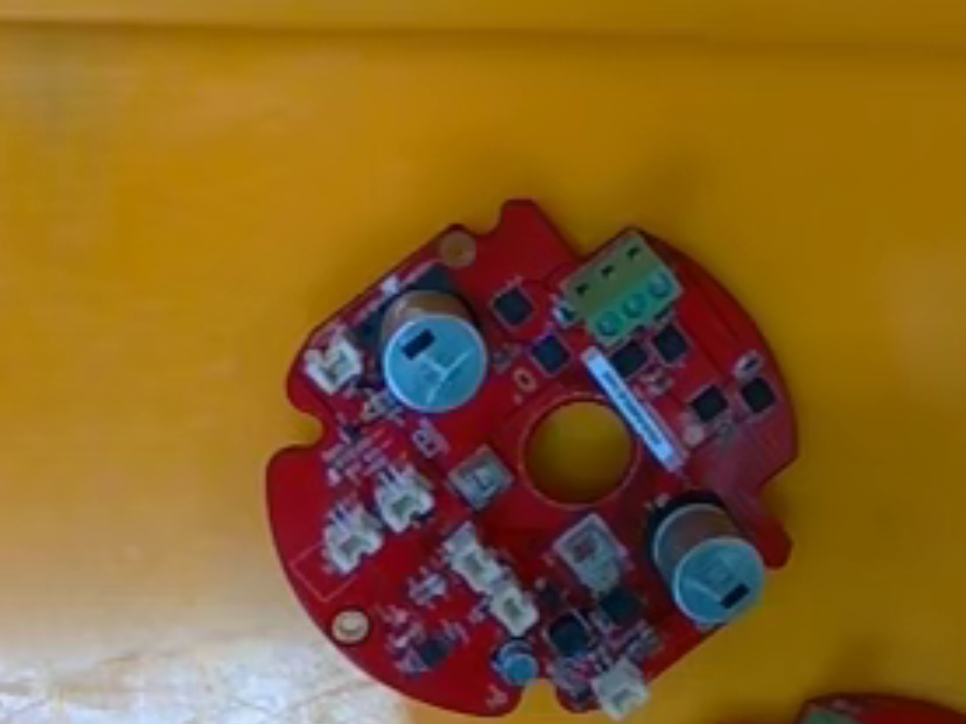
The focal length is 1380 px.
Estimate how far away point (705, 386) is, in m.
0.239
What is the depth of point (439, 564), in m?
0.237
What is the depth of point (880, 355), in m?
0.243
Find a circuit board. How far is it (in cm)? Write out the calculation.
Position in the image: (446, 557)
Edges: (339, 641), (722, 293)
Apparent size = sqrt((722 - 339)**2 + (641 - 293)**2) = 517 px
Actual size ~ 9.0 cm
Distance = focal length * actual size / apparent size = 1380 * 9.0 / 517 = 24.0 cm
